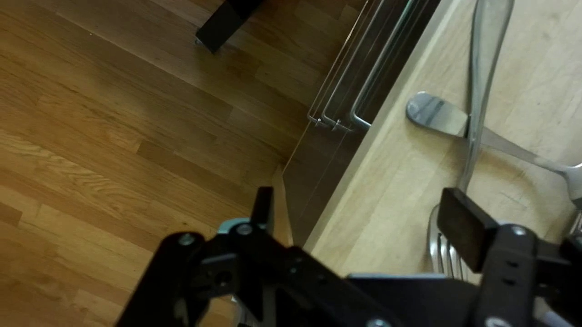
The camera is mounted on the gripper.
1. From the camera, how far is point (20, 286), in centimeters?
Approximately 114.3 cm
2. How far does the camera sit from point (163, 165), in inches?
Approximately 43.6 in
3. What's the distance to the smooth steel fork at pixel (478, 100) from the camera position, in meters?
Approximately 0.211 m
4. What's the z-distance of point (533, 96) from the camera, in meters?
Approximately 0.213 m
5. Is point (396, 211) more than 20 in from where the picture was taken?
No
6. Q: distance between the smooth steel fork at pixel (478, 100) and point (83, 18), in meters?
Approximately 1.186 m
